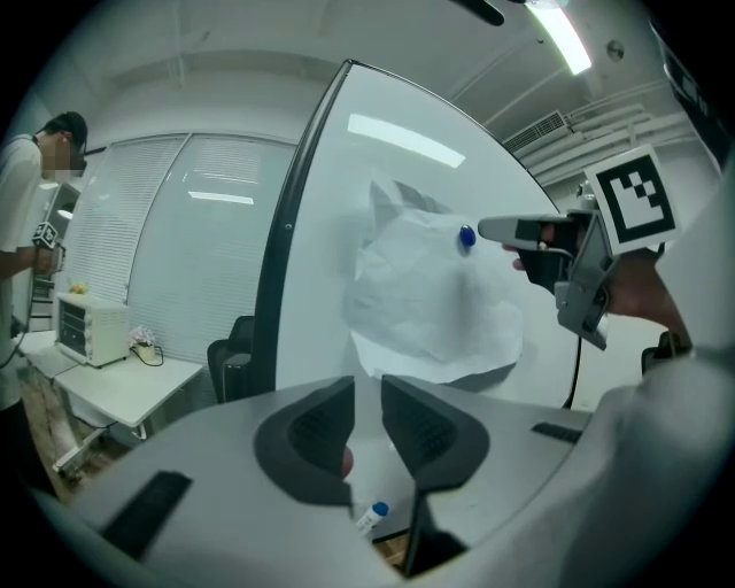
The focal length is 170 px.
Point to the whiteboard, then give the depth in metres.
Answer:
(334, 173), 0.148 metres

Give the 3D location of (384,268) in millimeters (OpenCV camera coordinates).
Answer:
(14, -21, 150)

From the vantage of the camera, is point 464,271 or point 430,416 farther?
point 464,271

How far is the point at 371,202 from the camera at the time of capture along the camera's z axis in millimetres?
156

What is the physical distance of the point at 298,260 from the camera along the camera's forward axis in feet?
0.421

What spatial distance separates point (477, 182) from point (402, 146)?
0.139 m

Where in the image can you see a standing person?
(23,196)

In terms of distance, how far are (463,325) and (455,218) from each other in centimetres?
12.9

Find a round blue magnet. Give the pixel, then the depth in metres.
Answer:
(467, 238), 0.191 metres

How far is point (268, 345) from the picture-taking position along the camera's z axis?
0.354 feet

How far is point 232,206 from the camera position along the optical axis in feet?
2.752

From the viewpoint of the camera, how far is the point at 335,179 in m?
0.148

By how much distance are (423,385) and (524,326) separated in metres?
0.246

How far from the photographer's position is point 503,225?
5.38 inches

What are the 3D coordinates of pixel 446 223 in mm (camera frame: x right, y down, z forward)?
(91, -80, 184)

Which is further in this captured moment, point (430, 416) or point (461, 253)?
point (461, 253)

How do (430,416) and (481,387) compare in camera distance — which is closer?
(430,416)

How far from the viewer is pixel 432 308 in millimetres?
161

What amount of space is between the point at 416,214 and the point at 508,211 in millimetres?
223

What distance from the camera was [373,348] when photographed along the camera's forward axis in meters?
0.145
